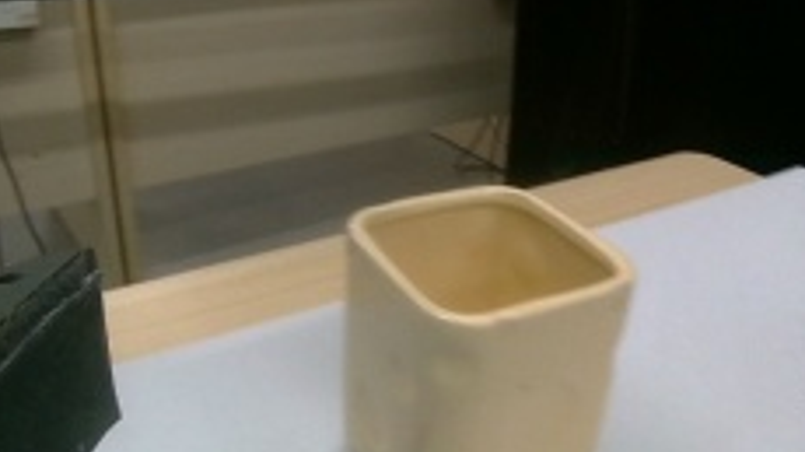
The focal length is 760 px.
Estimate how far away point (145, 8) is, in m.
1.388
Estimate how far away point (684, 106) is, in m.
1.414
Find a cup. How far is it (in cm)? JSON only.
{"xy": [488, 366], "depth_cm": 23.1}
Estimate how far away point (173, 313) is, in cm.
43.8
